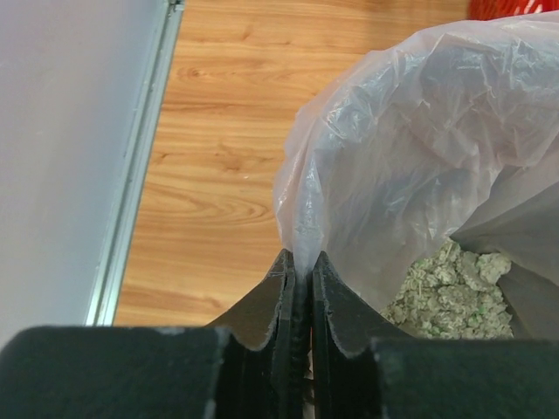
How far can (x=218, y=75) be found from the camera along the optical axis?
1.669 ft

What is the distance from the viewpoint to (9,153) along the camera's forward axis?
1.164 feet

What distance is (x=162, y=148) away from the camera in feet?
1.61

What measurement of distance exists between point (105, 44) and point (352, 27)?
12.37 inches

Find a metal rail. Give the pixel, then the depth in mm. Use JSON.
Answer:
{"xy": [135, 157], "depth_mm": 505}

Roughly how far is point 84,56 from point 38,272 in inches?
9.44

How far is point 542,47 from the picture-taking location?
14.0 centimetres

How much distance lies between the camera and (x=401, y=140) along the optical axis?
17.5 cm

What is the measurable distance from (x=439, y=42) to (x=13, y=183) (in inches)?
14.90

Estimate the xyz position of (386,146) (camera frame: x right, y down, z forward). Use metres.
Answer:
(0.050, -0.029, 0.172)

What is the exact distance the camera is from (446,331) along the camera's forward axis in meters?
0.30

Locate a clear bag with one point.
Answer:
(472,131)

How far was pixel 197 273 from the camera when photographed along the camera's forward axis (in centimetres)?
44.2

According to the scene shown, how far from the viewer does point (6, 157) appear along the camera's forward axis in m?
0.35

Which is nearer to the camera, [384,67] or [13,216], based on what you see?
[384,67]

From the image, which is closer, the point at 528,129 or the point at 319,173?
the point at 319,173

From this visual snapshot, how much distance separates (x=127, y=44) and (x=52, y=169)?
20.6cm

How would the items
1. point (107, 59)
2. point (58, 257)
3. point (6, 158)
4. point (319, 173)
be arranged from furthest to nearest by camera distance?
1. point (107, 59)
2. point (58, 257)
3. point (6, 158)
4. point (319, 173)

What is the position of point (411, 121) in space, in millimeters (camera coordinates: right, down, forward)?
(60, -40, 168)
